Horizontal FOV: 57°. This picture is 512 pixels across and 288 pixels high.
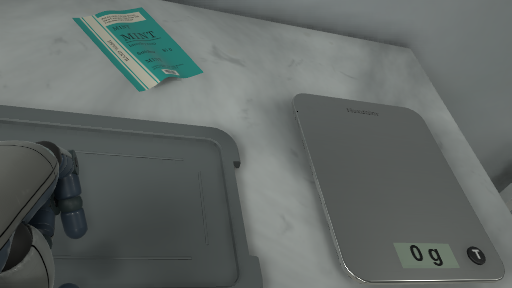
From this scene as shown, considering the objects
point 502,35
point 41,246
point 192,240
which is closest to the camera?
point 41,246

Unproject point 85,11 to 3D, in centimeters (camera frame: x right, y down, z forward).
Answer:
(-18.5, -14.4, 51.1)

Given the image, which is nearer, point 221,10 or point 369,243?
point 369,243

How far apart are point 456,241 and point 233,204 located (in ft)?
0.691

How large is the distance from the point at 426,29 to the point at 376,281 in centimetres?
44.6

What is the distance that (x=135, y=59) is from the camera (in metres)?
0.480

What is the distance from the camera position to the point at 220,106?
479mm

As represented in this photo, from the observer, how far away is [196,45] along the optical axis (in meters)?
0.535

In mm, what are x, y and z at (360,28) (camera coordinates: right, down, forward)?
(148, -163, 665)

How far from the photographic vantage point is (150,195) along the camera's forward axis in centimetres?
37.2

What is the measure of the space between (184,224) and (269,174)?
105 mm

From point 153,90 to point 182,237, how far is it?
169mm

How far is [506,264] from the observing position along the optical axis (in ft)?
1.505

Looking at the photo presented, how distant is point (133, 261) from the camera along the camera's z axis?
13.02 inches

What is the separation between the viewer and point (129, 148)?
0.397 metres

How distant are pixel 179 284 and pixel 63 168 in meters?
0.126

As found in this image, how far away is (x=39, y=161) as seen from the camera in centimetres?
21.7

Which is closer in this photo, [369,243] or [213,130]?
[369,243]

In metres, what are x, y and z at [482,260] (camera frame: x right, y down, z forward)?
(0.203, 0.104, 0.422)

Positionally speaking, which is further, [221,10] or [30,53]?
[221,10]

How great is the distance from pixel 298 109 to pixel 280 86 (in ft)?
0.190

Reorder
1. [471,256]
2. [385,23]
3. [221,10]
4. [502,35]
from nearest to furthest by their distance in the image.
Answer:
[471,256]
[221,10]
[385,23]
[502,35]

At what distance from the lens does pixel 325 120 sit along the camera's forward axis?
48.9cm
